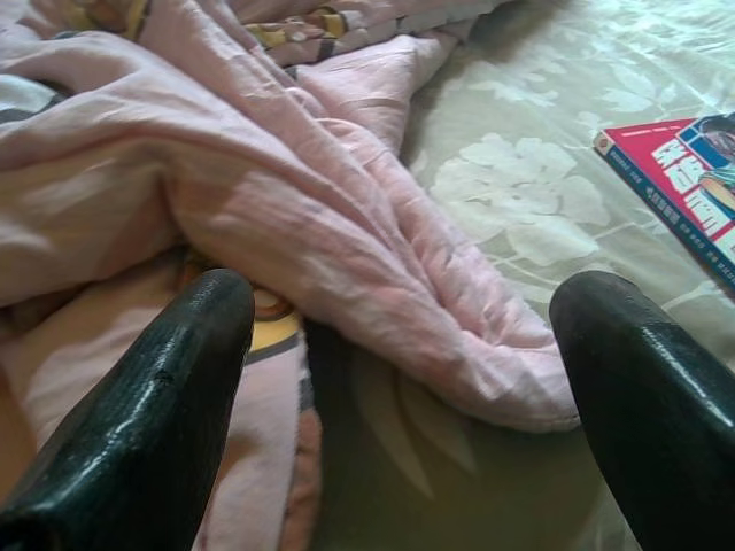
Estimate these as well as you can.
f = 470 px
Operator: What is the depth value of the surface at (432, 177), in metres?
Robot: Around 0.30 metres.
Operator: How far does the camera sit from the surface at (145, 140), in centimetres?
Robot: Around 15 centimetres.
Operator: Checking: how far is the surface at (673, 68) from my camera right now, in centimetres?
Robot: Around 41 centimetres.
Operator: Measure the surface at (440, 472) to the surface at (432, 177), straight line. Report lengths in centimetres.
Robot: Around 18 centimetres.
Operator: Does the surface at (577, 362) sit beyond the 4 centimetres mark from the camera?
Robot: Yes.
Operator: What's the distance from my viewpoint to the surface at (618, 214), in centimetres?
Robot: Around 28 centimetres.
